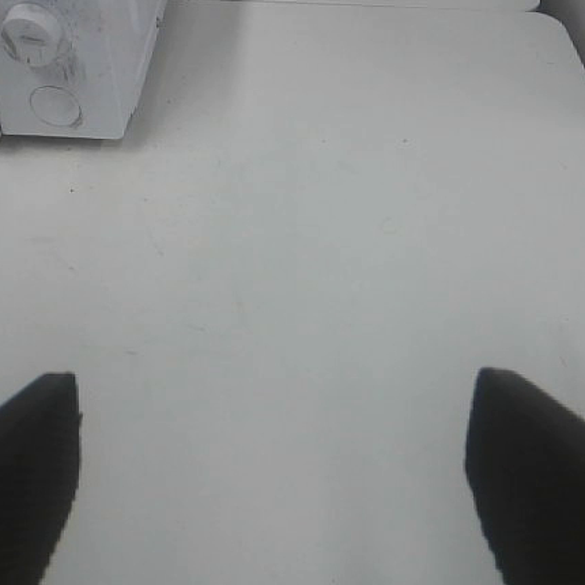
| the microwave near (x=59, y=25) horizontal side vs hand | Left |
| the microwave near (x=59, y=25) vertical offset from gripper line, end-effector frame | 4.6 cm up |
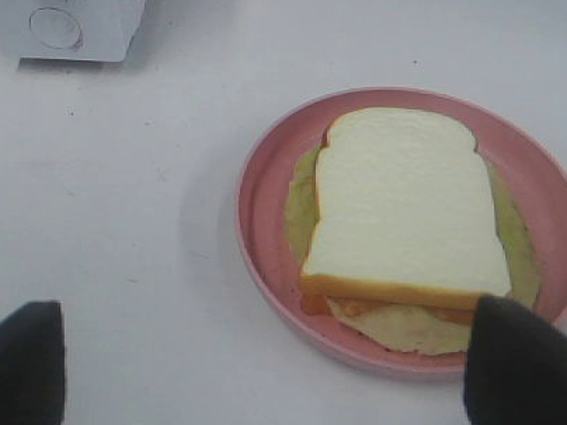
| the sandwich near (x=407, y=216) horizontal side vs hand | Right |
